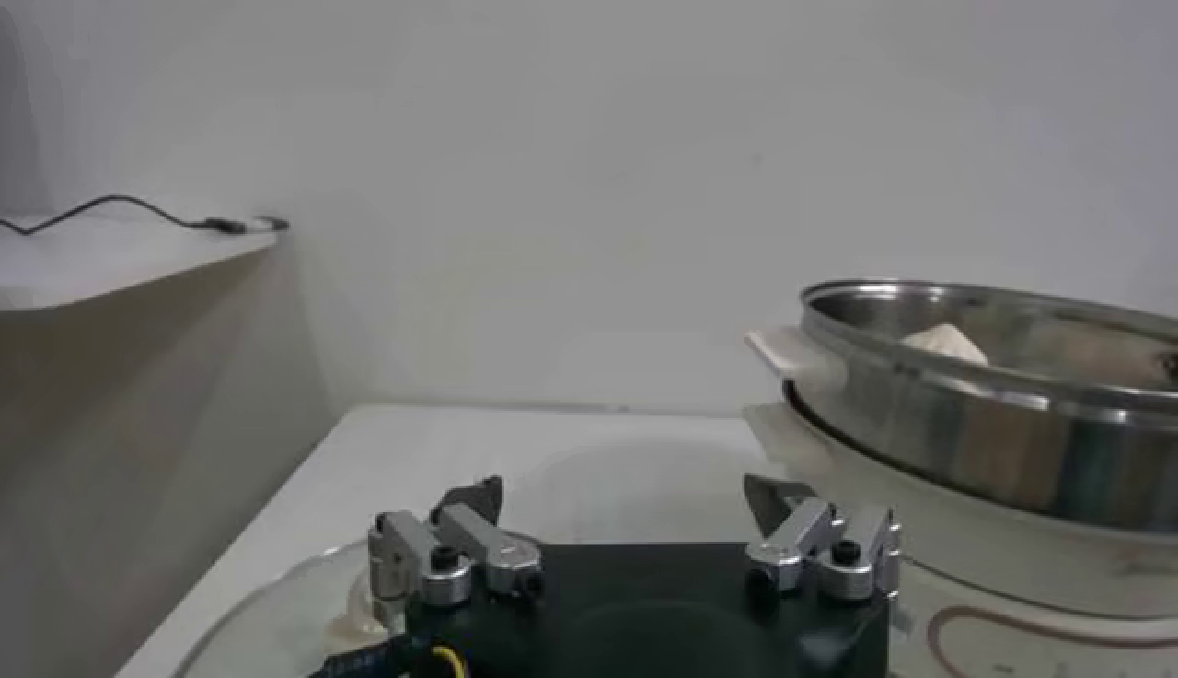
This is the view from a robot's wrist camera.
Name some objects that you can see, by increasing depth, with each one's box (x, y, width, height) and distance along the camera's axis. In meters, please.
- stainless steel steamer pot: [751, 280, 427, 252]; 0.290 m
- white electric cooker: [744, 398, 434, 280]; 0.335 m
- white shelf: [0, 217, 276, 94]; 0.473 m

